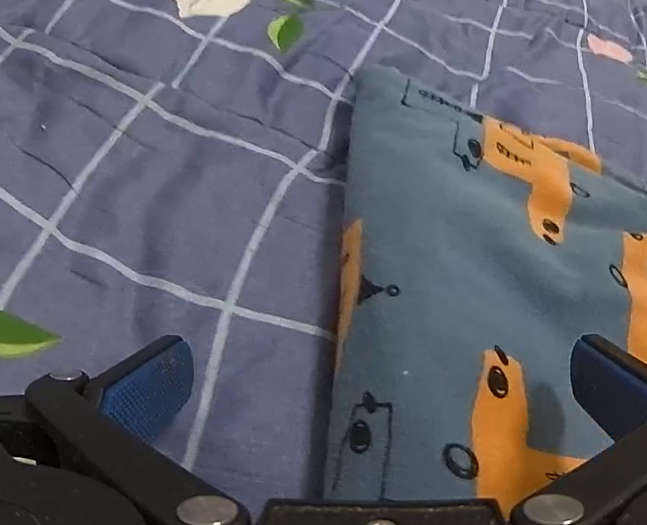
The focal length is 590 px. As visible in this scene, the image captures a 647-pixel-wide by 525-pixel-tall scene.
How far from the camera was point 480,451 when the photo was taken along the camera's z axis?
0.459 feet

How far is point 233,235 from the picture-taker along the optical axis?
0.197 meters

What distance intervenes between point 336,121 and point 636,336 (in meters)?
0.148

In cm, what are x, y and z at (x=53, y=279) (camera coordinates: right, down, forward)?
(-8.4, 0.7, 17.0)

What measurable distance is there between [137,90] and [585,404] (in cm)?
19.6

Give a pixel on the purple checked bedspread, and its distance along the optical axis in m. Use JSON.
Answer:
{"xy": [99, 66], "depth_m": 0.223}

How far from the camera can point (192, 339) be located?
6.73 inches

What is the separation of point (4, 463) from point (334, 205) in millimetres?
162

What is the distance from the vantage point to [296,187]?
0.216 metres

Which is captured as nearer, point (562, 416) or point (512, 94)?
point (562, 416)

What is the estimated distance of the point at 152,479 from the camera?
7.0 cm

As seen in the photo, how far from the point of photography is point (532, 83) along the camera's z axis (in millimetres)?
310

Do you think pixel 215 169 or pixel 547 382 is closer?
pixel 547 382

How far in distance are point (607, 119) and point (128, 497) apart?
31.6cm

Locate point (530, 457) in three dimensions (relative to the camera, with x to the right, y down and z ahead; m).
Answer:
(0.052, 0.052, 0.142)

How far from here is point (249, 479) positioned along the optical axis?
0.150 metres

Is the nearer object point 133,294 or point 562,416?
point 562,416

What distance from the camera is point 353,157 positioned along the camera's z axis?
0.204 meters
